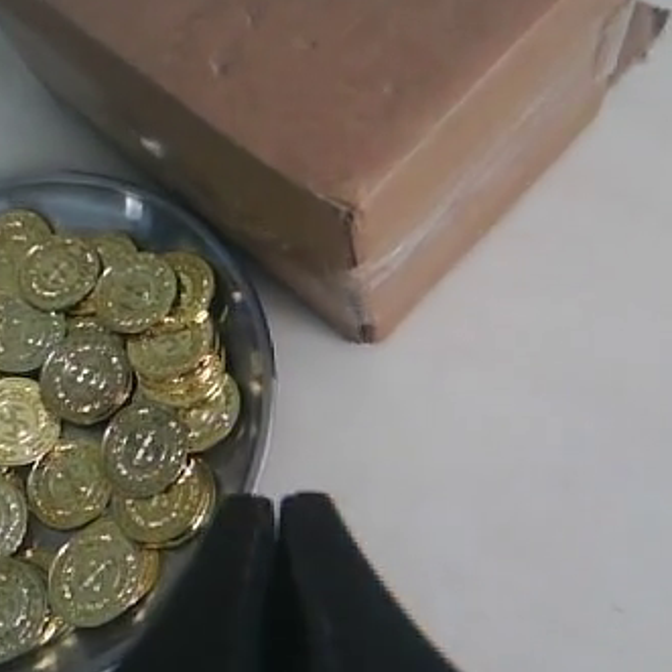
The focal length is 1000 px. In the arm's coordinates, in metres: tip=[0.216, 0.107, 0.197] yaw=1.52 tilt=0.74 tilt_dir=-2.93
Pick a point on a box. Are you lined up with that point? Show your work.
Box: pixel (348, 41)
Where the gripper would land if lowered vertically: (408, 631)
Gap right in the image ≈ -0.006 m
Gap up in the image ≈ 0.162 m
Image right, in the arm's axes = (cos(yaw), sin(yaw)) = (cos(1.52), sin(1.52)) = (0.051, 0.999)
Image up, in the arm's axes = (-sin(yaw), cos(yaw)) = (-0.999, 0.051)
Move = gap right * image right + gap up * image up = -0.006 * (0.051, 0.999) + 0.162 * (-0.999, 0.051) = (-0.162, 0.002) m
Target = tip + move = (0.216, 0.107) + (-0.162, 0.002) = (0.054, 0.109) m
Distance to move = sqrt((-0.162)^2 + 0.002^2) = 0.162 m
Lined up (within 0.02 m)? 0.162 >= 0.02, so no
